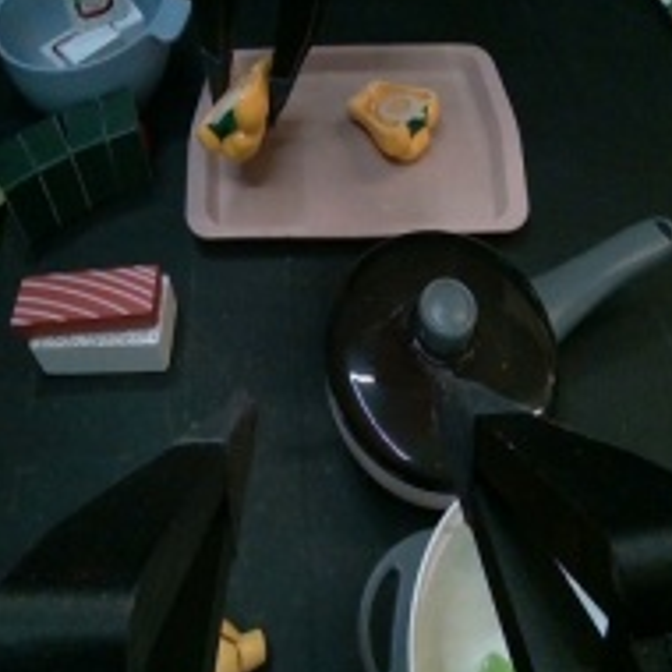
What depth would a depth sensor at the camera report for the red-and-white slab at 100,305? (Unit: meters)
0.314 m
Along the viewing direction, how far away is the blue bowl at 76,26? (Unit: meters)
0.421 m
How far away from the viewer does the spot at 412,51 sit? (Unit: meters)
0.470 m
